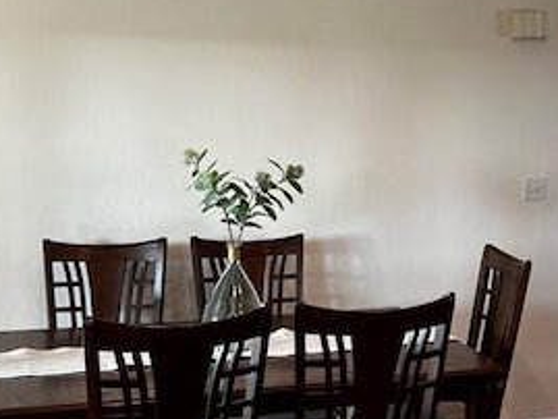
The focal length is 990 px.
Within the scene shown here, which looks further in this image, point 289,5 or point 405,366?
point 289,5

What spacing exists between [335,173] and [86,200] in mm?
1026

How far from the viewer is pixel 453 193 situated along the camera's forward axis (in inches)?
173

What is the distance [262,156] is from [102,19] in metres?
0.83

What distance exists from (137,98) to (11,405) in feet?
5.47

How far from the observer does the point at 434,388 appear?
276 cm

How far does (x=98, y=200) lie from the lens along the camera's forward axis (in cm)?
412

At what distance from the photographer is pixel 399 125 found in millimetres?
4319

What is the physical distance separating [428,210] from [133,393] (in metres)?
1.90

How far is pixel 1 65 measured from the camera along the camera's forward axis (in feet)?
13.2

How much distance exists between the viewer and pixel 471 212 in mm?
4410

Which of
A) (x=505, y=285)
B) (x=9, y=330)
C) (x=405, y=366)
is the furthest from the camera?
(x=9, y=330)

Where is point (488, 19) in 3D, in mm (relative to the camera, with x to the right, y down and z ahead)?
(935, -851, 4350)

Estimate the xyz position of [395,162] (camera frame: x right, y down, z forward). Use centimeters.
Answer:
(51, -21, 433)

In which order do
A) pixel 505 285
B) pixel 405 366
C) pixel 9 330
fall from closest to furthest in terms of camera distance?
pixel 405 366 → pixel 505 285 → pixel 9 330

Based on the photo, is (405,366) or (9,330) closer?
(405,366)

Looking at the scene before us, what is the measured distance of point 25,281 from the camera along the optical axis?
4096 millimetres

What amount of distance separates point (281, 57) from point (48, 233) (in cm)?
118

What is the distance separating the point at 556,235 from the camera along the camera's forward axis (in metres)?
4.49

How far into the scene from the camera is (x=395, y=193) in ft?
14.2

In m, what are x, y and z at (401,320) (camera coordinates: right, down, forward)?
(0.33, 0.29, 2.61)

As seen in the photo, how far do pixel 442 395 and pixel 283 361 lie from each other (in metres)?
0.53

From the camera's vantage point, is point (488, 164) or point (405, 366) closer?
point (405, 366)
